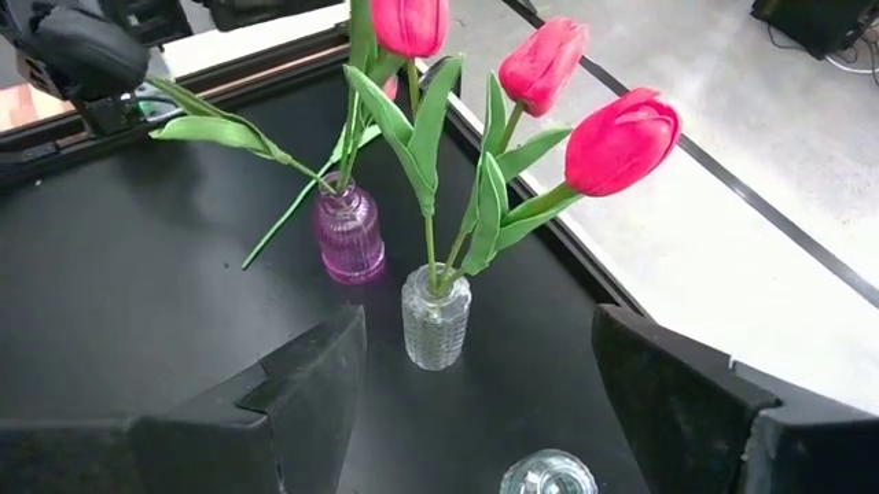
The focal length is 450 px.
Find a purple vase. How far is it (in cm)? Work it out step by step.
Location: (346, 212)
Edge pixels: (317, 238), (378, 227)
Span in pixels = √((378 - 317)² + (238 - 227)²) = 62 px
Actual span ≈ 5.7 cm
Depth = focal length × actual span / span in pixels = 450 × 5.7 / 62 = 41.4 cm
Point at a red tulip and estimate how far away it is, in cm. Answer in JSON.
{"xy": [624, 139], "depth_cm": 15.3}
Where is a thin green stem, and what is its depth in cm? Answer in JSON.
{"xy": [519, 104], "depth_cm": 21.4}
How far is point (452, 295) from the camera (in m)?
0.333
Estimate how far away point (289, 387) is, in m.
0.065
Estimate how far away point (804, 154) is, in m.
1.861
